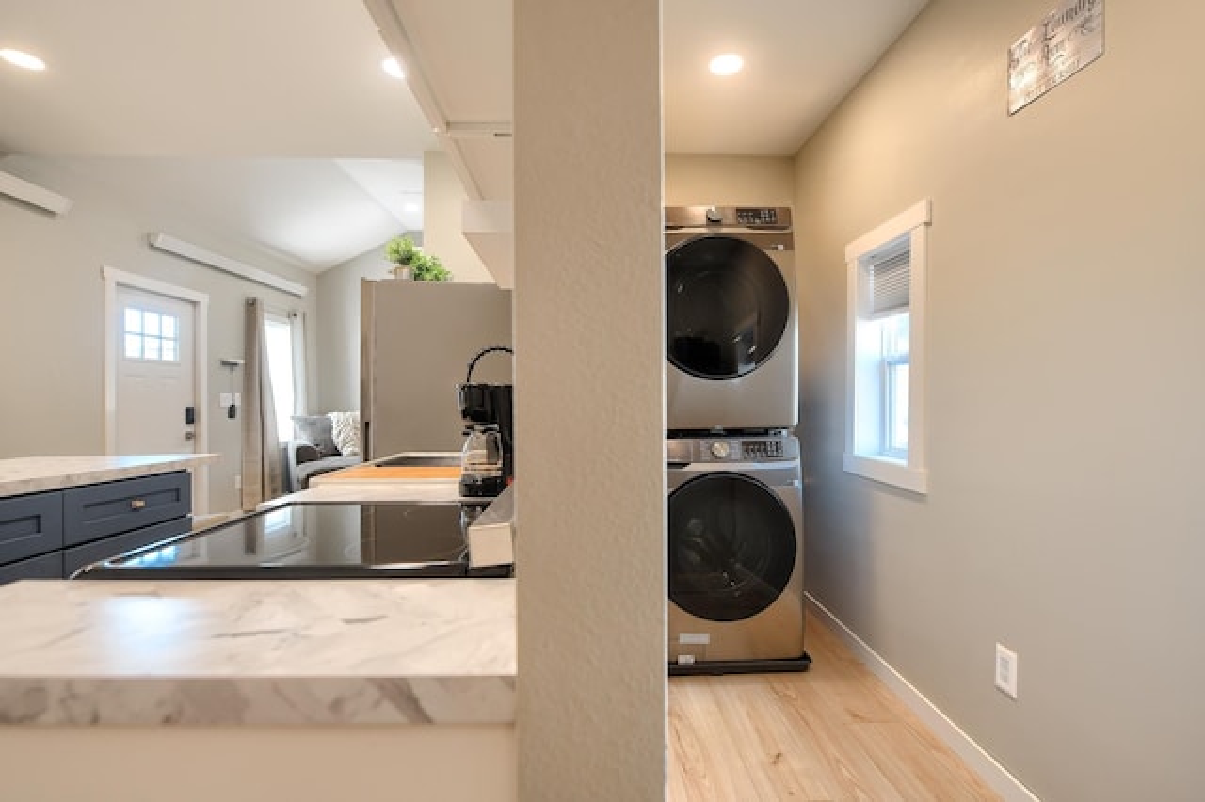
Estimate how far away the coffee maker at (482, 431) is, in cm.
145.4
